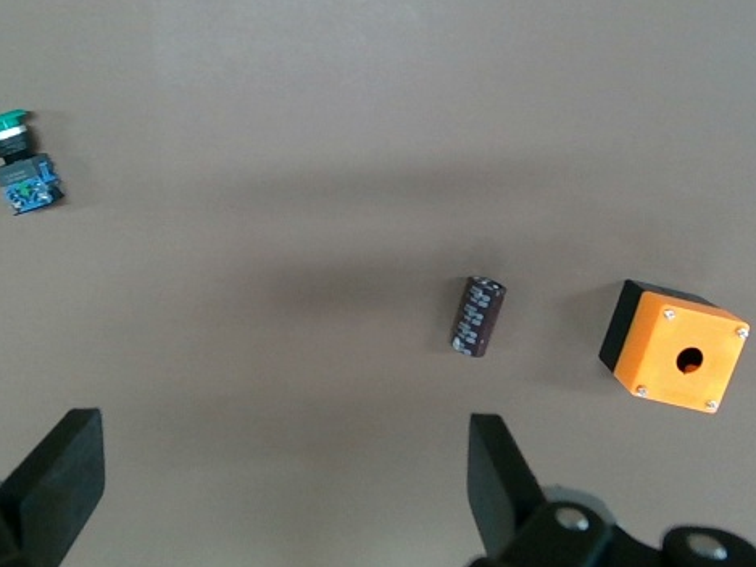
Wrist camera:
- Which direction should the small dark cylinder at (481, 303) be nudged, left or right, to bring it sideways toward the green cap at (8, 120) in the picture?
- left
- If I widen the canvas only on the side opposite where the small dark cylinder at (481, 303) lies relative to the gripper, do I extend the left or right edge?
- left
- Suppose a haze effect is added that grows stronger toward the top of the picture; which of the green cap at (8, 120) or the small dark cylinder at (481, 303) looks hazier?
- the green cap
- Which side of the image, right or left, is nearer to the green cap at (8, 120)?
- left
